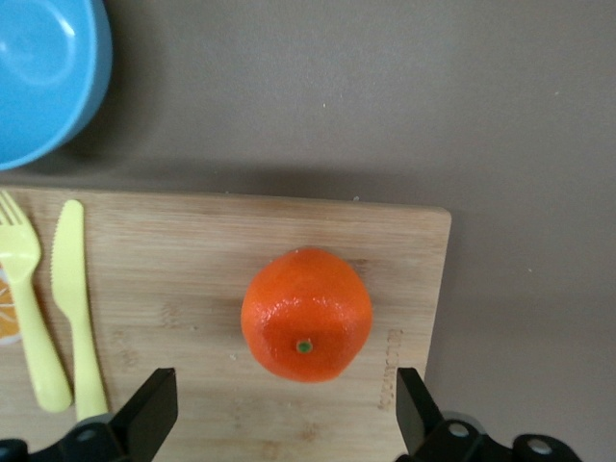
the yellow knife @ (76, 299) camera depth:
9.4 inches.
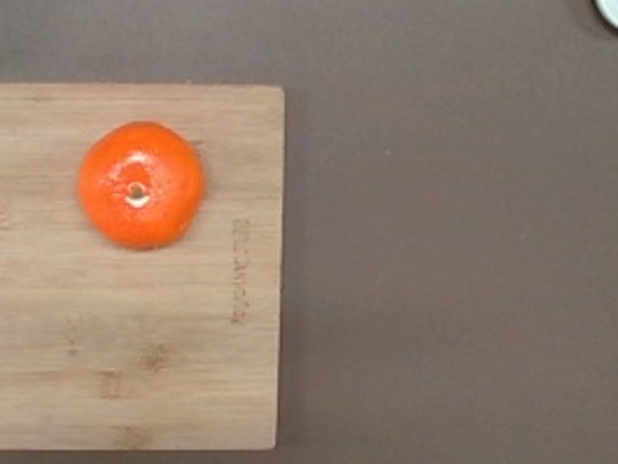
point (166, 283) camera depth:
22.5 inches.
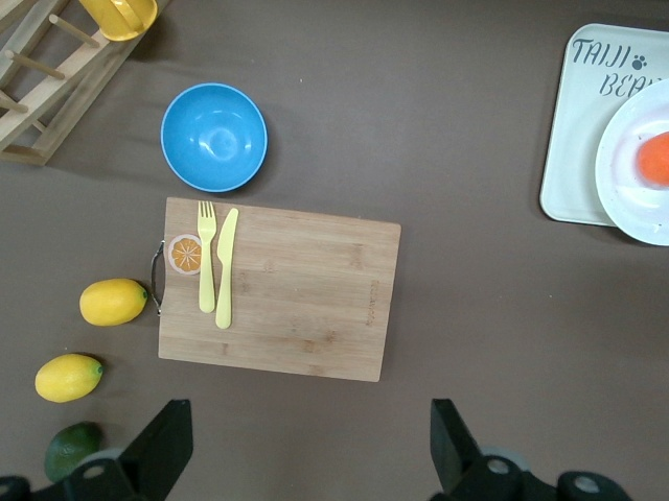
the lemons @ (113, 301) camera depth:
21.2 inches.
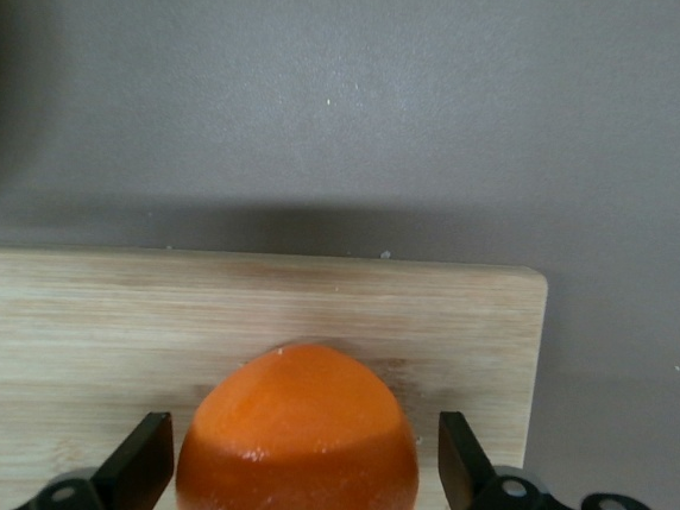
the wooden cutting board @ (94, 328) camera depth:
6.5 inches.
